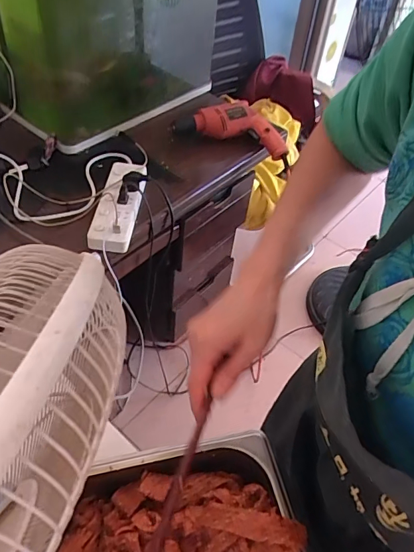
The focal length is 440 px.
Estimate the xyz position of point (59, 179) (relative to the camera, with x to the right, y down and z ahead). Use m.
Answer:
(-0.317, -0.208, 0.952)

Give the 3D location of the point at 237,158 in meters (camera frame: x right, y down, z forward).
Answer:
(0.071, -0.268, 1.014)

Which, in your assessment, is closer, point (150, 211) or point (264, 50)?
point (150, 211)

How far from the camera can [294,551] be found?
1.420ft

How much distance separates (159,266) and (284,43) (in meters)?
1.33

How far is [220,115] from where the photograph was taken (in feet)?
3.15

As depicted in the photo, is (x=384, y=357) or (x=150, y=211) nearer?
(x=384, y=357)

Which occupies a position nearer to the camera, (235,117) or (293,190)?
(293,190)

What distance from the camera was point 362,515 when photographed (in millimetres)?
392

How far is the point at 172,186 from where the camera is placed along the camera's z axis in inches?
35.42

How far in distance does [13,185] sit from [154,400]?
0.80 metres

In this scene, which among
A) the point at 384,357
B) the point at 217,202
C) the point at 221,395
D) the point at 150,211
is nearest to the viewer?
the point at 384,357

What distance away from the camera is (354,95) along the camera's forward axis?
1.206 feet

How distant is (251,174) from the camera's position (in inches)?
43.48

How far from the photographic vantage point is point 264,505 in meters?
0.46

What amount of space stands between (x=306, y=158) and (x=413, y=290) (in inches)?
8.91

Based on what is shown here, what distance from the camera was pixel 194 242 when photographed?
1114 mm

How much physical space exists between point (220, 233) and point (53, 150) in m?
0.47

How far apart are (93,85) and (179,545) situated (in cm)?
84.2

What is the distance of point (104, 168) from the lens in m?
0.92

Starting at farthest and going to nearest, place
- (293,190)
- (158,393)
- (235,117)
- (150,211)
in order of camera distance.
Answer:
(158,393) → (235,117) → (150,211) → (293,190)

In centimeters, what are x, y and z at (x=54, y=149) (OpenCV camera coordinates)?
(-32.3, -26.8, 93.9)

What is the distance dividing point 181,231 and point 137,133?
252 mm
